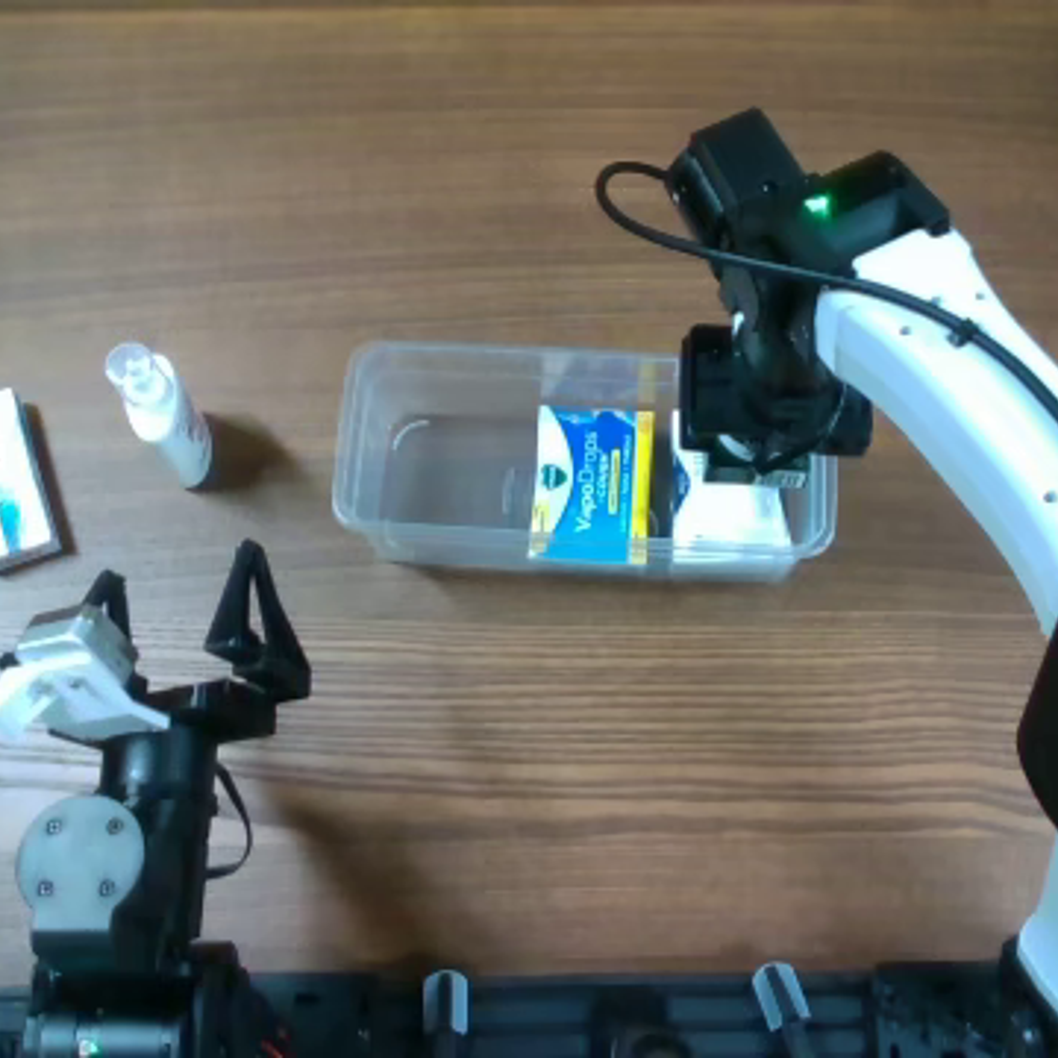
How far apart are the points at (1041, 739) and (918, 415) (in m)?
0.136
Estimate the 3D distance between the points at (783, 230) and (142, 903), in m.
0.414
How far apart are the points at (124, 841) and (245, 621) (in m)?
0.136
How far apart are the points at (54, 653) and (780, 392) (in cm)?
41.4
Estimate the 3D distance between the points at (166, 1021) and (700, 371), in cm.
42.9
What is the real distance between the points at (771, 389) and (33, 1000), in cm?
47.2
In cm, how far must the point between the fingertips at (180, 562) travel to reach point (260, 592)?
5.7
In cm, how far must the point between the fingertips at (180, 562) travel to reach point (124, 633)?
5.8
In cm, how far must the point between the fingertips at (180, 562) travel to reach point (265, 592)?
6.1
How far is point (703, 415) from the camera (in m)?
0.742
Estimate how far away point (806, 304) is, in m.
0.576
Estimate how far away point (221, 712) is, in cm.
68.4
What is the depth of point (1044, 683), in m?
0.486
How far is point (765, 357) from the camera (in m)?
0.669
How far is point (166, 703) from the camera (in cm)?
67.8
